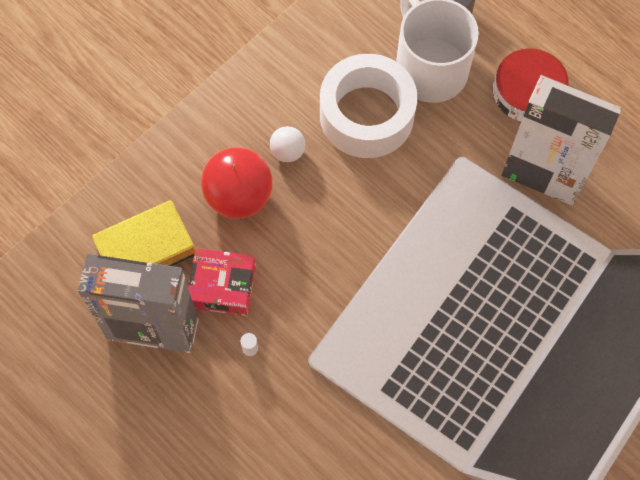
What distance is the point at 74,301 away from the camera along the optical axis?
1257 mm

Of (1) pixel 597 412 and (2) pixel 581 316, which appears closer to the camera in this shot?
(1) pixel 597 412

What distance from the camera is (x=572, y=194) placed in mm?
1277

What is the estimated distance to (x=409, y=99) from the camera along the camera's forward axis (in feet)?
4.25

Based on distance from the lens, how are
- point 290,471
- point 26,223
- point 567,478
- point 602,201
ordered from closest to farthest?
point 567,478, point 290,471, point 602,201, point 26,223

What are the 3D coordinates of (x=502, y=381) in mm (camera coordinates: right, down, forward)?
(195, 151, 1214)

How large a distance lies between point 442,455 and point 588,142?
0.36 metres

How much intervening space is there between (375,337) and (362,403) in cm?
7.3

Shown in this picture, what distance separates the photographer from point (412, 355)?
1.22m

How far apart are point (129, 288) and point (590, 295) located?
0.50m

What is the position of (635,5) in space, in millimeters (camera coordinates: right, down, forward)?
(612, -455, 2200)

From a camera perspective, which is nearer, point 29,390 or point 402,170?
point 29,390

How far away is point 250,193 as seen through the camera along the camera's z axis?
1.24 metres

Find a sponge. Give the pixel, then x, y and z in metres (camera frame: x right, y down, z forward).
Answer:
(148, 238), at (-0.190, -0.002, 1.254)

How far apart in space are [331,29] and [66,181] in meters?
0.84

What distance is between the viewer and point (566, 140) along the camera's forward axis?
1180 millimetres

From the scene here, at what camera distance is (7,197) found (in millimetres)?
2046

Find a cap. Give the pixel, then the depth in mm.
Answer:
[249,344], 1209 mm

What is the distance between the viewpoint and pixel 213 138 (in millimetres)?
1331
